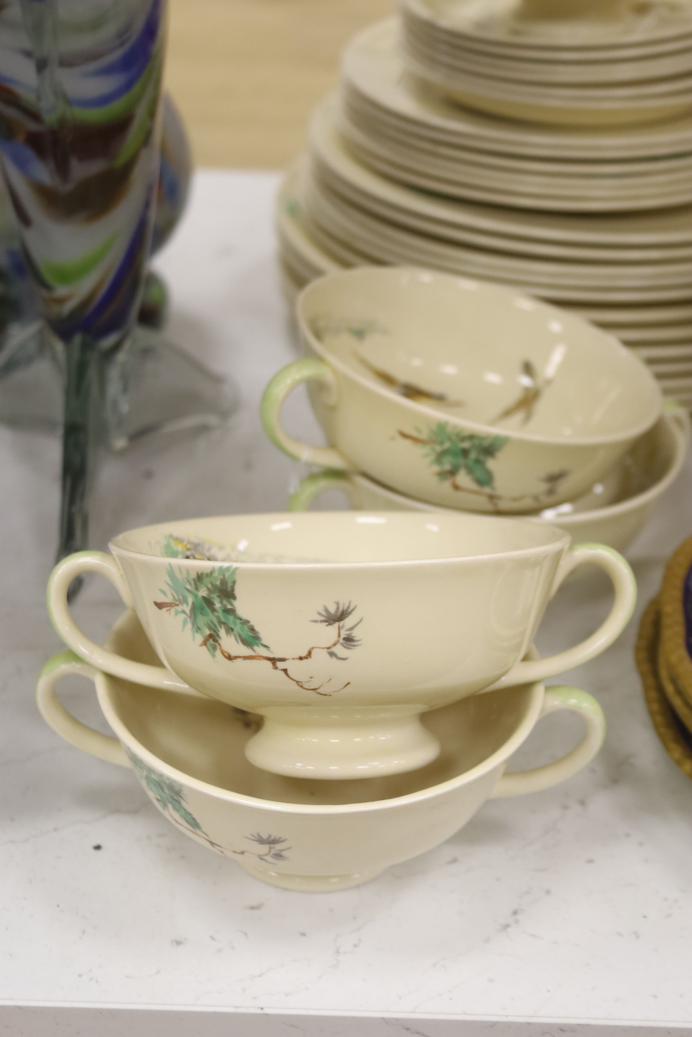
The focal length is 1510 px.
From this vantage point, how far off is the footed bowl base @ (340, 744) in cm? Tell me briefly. Looks like 40.1 cm.
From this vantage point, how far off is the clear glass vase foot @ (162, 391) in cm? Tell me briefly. Looks like 63.8 cm.
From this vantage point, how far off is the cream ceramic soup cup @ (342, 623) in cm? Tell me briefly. Looks like 36.8 cm.
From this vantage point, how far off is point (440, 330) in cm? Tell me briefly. Looks like 59.4 cm.
